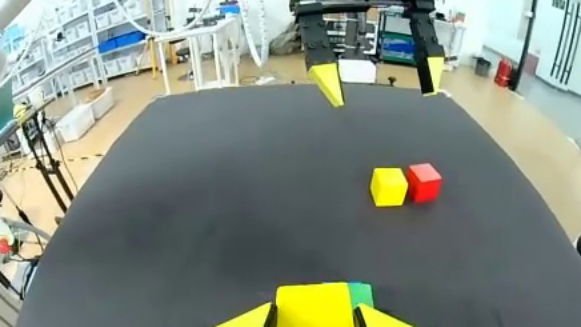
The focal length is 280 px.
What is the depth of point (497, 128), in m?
2.275
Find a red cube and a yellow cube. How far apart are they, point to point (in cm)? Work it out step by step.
Red cube: at (425, 180), depth ≈ 29.3 cm
Yellow cube: at (389, 184), depth ≈ 28.7 cm
Difference in the image plane ≈ 4.3 cm
Depth difference = 29.3 - 28.7 = 0.6 cm
Distance = √(difference in the image plane² + depth difference²) = √(4.3² + 0.6²) = 4.3 cm
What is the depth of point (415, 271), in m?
0.241
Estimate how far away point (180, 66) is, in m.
3.235
